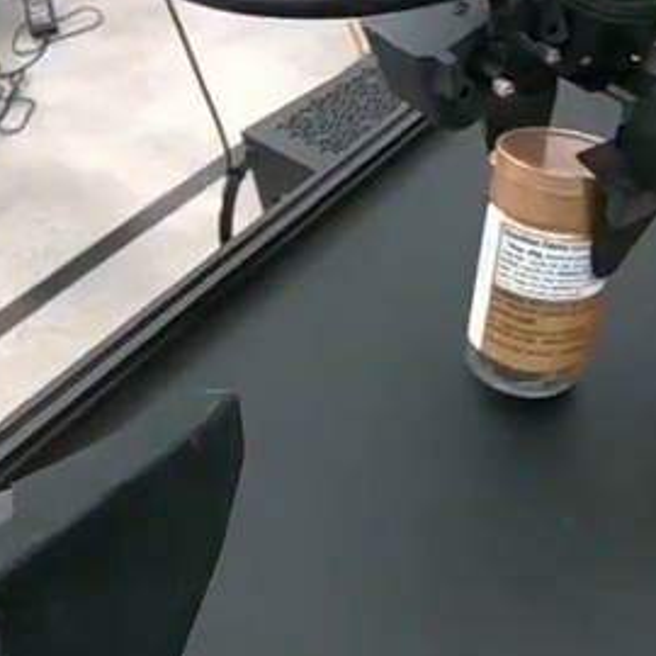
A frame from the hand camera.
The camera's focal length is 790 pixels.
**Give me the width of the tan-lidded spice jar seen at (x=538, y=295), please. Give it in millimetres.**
About 49 millimetres.

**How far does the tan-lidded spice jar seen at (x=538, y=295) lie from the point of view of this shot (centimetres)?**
Estimated at 33.5 centimetres.

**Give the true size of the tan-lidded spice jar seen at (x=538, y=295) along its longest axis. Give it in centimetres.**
close to 12.5 centimetres

